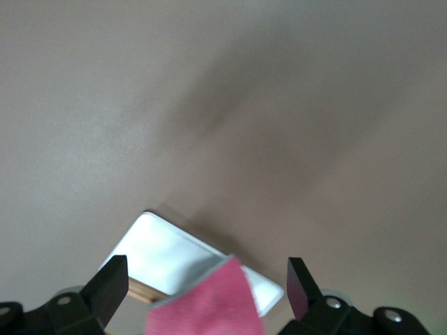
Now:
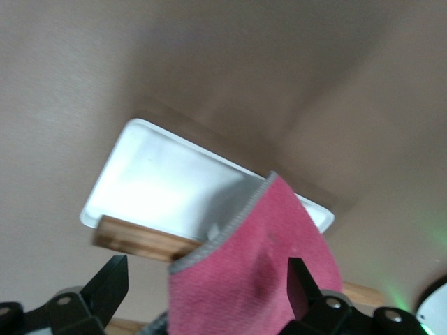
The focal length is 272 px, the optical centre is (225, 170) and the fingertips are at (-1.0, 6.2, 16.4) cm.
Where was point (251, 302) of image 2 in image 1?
out of view
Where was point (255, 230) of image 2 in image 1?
[205, 292]
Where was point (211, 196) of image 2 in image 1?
[189, 266]
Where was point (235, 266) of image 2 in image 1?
[186, 311]
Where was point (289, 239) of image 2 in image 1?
[229, 302]
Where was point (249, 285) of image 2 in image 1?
[193, 325]
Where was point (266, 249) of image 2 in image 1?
[210, 305]
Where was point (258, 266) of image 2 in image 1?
[201, 315]
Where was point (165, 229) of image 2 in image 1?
[152, 285]
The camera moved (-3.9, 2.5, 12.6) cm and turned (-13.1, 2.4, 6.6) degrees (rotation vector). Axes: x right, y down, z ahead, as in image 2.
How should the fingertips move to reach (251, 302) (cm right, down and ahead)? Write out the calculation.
Match in image 1: out of view, so can't triangulate
Depth by eye ≈ 14.9 cm
Right of the camera = (x - centre x) · depth / focal length = (251 - 225) · 14.9 / 272 = 1.4 cm
Down from the camera = (y - centre y) · depth / focal length = (302 - 170) · 14.9 / 272 = 7.2 cm
Offset = (right, down, depth) - fingertips = (1.4, 7.2, 14.9) - (-1.0, 6.2, 16.4) = (2.4, 1.0, -1.5) cm
Between the fingers? maybe
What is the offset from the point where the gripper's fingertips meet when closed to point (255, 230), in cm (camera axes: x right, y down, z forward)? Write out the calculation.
Match in image 1: (205, 292)
Lens distortion: small
With the camera's turn undone = (205, 292) rotated by (13.1, -2.4, -6.6) degrees = (205, 225)
Parallax in x = 205 - 255 = -50 px
Pixels from centre = 205 - 225 = -20 px
Depth = (focal length · move right - pixels from centre · move ahead) / parallax = (272 · (-3.9) - (-20) · 12.6) / (-50) = (-1060.8 - (-252)) / (-50) = -808.8 / (-50) = 16.2 cm
Right of the camera = (x - centre x) · depth / focal length = (255 - 225) · 16.2 / 272 = 1.8 cm
Down from the camera = (y - centre y) · depth / focal length = (230 - 170) · 16.2 / 272 = 3.6 cm
Offset = (right, down, depth) - fingertips = (1.8, 3.6, 16.2) - (-1.0, 6.2, 16.4) = (2.8, -2.6, -0.2) cm
Between the fingers? no
